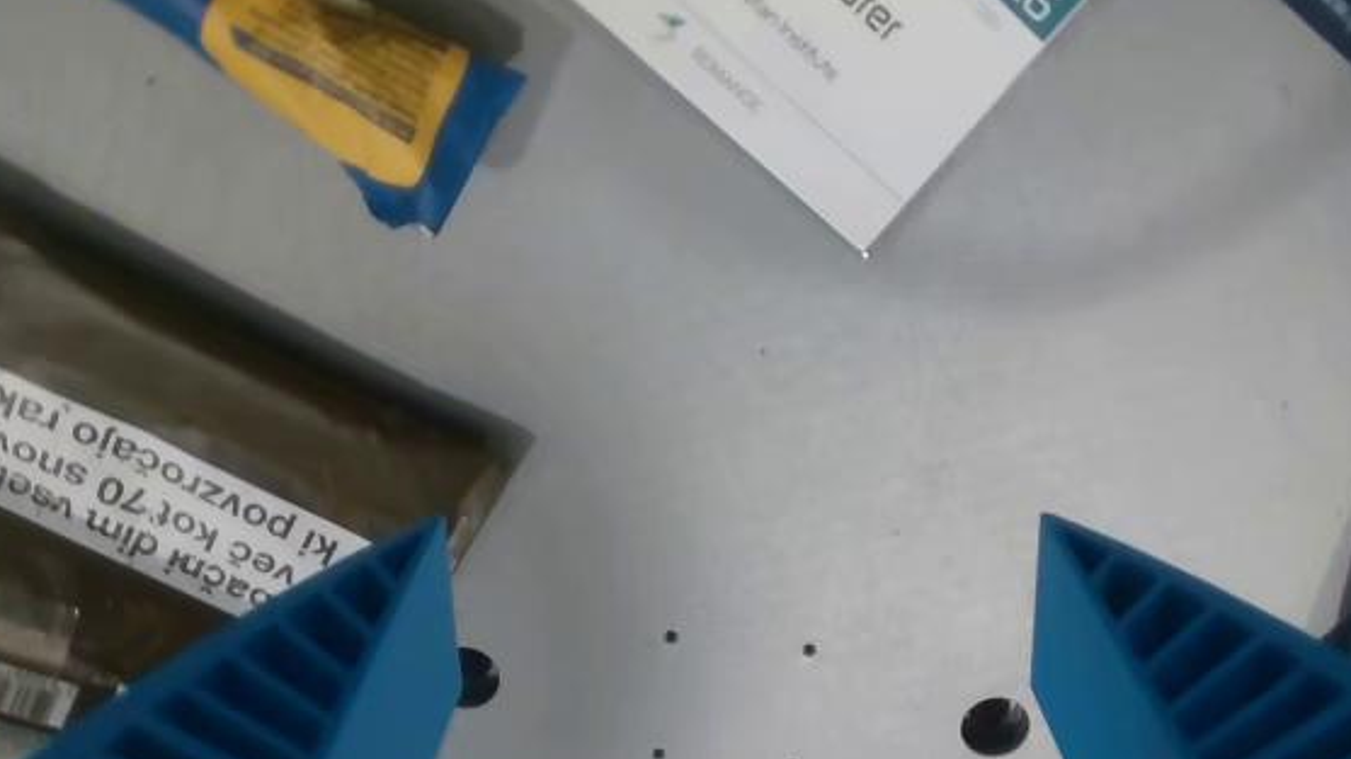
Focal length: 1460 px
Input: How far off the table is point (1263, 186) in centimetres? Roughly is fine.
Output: 0
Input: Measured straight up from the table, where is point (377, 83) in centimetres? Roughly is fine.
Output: 3
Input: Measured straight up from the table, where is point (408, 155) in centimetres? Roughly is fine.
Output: 3
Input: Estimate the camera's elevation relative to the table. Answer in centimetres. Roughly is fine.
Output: 33
